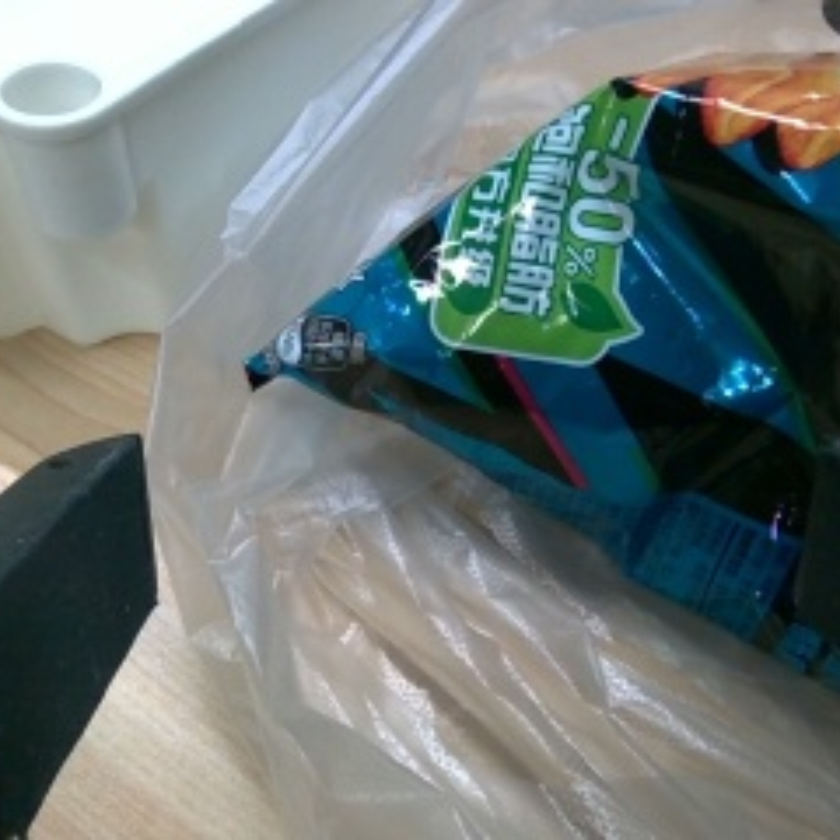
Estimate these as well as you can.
Which side of the packet at (803, 250) needs a block so the green label at (540, 225) can't slide sideways into it, left or right, from the camera's view?
=> left
Is it untrue that the packet at (803, 250) is not left of the green label at (540, 225)?
=> no
